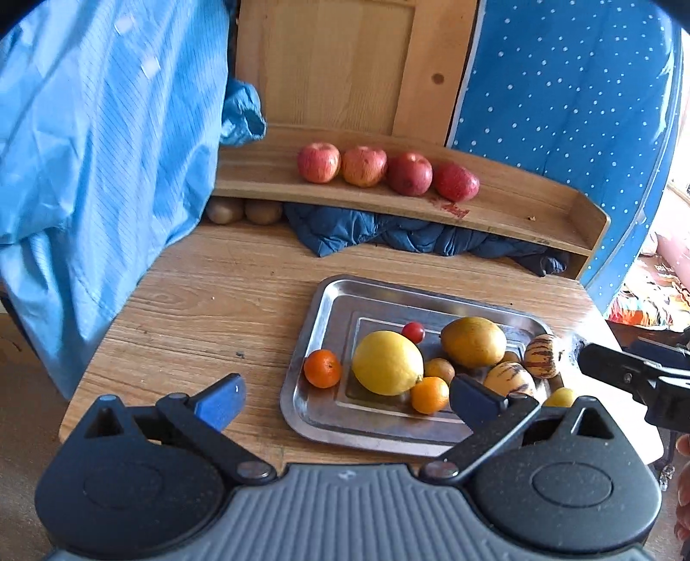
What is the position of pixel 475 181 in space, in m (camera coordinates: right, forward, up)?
(0.193, 0.434, 0.177)

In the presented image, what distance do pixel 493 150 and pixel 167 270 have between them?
0.530m

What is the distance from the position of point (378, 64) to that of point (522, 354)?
1.485ft

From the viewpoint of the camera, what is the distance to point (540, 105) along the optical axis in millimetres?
379

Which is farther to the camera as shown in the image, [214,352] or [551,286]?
[551,286]

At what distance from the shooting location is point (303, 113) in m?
0.448

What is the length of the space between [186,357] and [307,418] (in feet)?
0.438

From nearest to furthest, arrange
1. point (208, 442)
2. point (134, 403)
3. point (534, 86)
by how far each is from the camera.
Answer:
1. point (208, 442)
2. point (134, 403)
3. point (534, 86)

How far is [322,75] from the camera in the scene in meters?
0.404

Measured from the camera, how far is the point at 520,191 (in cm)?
49.1

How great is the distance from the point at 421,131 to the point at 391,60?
12.8 centimetres

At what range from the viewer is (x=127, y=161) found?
0.265 metres

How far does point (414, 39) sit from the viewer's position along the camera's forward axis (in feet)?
1.146

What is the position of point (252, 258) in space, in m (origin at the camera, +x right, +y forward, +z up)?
(-0.126, 0.407, 0.052)

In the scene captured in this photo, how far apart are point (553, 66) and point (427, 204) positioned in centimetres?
32.9

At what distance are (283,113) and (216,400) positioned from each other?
0.482 m

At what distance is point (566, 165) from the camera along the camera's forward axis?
0.456 metres

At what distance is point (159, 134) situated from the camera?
0.983 feet

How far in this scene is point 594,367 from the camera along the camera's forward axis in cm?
13.7

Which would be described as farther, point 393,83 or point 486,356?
point 393,83

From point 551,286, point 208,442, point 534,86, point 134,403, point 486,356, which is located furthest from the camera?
point 551,286

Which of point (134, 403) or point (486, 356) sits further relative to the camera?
point (486, 356)

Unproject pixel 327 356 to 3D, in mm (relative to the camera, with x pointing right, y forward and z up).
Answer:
(-17, 273, -50)
